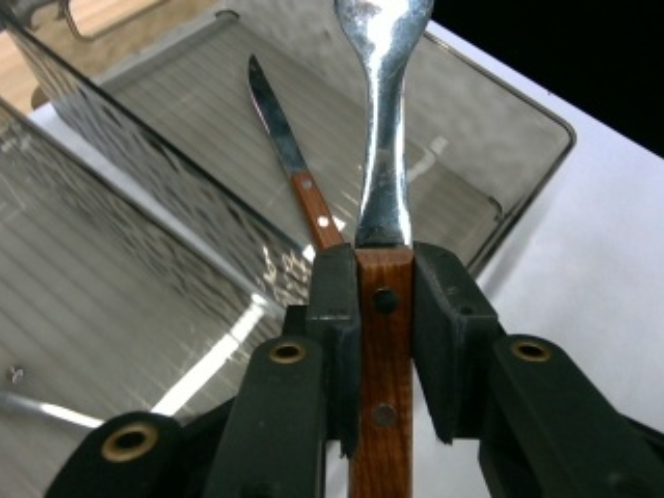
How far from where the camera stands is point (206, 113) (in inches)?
11.78

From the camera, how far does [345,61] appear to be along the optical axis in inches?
12.03

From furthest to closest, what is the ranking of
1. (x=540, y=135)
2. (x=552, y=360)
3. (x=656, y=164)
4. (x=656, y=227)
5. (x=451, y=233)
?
(x=656, y=164), (x=656, y=227), (x=451, y=233), (x=540, y=135), (x=552, y=360)

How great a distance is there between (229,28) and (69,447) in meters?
0.292

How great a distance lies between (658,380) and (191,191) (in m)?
0.278

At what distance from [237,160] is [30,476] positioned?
0.190 metres

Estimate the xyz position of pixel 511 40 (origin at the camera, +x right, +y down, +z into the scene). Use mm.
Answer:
(208, -242, 514)

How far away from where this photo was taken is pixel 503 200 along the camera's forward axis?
11.41 inches

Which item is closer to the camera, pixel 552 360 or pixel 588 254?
pixel 552 360

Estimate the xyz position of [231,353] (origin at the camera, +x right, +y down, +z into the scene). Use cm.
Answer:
(-5.1, 5.3, 22.9)

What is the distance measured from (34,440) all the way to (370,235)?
0.196m

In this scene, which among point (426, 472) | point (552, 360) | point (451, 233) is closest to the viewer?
point (552, 360)

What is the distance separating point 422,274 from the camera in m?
0.086

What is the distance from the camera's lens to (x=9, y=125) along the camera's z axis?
0.211 metres

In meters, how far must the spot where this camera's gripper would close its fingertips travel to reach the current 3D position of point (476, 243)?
0.180

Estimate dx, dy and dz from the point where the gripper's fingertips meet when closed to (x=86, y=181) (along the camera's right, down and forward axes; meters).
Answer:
(-0.117, -0.036, 0.079)

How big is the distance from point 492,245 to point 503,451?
13.9cm

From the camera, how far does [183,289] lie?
0.234 m

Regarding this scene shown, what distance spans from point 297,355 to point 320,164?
23.4 cm

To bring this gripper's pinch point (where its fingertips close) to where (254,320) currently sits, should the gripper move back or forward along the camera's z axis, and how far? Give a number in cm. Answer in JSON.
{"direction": "forward", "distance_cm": 12.5}

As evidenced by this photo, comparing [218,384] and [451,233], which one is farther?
[451,233]

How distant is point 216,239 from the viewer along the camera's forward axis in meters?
0.236

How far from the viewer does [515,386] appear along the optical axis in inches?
2.35

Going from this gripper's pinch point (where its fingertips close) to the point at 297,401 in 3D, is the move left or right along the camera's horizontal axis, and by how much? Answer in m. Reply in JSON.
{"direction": "left", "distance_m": 0.017}

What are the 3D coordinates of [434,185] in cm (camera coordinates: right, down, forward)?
(6.8, -4.2, 29.6)

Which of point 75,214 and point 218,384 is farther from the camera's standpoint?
point 75,214

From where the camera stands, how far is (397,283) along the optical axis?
3.50 inches
